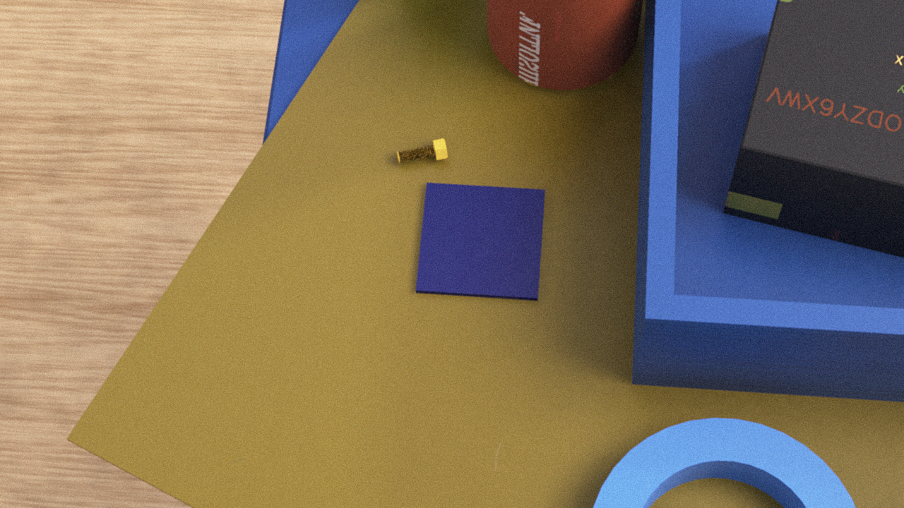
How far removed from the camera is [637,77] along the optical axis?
2.564ft

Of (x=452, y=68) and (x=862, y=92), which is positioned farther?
(x=452, y=68)

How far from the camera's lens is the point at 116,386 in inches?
28.39

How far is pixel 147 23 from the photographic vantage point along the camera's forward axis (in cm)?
153.5

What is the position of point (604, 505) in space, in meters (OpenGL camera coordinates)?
(0.063, -0.104, -0.666)

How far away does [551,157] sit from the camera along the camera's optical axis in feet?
2.507

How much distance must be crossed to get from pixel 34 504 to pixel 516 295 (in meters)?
0.735

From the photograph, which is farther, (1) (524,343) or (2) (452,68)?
(2) (452,68)

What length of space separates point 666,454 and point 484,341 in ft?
0.330

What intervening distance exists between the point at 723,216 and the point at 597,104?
0.084 meters

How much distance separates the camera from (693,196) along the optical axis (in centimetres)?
75.0

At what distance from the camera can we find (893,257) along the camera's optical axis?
73.3 centimetres

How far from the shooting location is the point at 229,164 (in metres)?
1.467

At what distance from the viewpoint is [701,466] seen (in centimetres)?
67.9

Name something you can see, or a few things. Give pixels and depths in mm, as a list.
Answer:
- bolt (427, 152): 761 mm

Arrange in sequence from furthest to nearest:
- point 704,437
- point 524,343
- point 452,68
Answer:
point 452,68, point 524,343, point 704,437

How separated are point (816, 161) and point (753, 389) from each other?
10.4 cm

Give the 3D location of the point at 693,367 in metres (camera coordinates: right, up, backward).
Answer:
(0.104, -0.049, -0.690)
